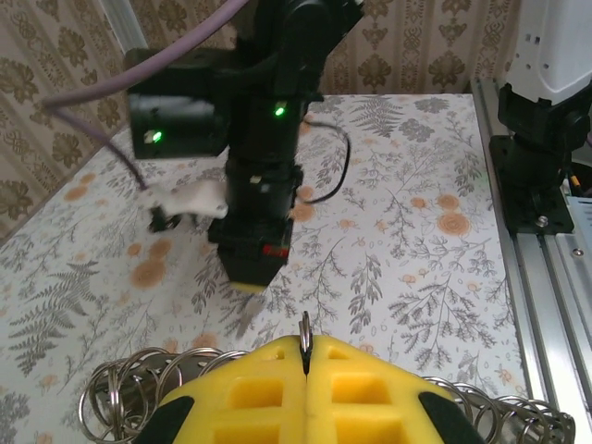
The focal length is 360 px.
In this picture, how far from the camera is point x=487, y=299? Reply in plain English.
Close to 382 millimeters.
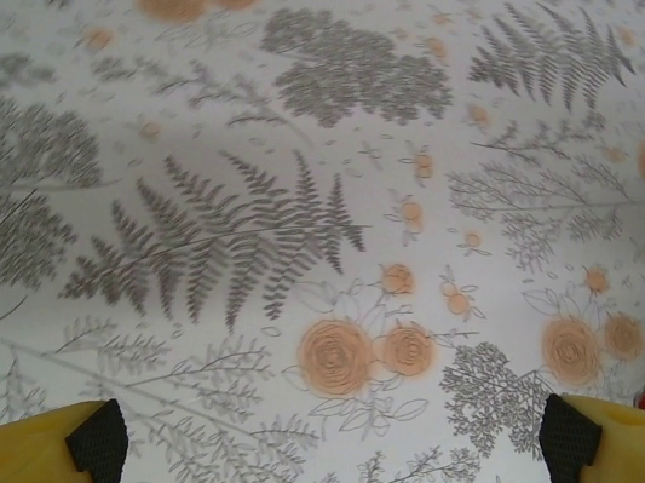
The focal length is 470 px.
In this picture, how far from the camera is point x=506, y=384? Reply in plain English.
Close to 264 millimeters.
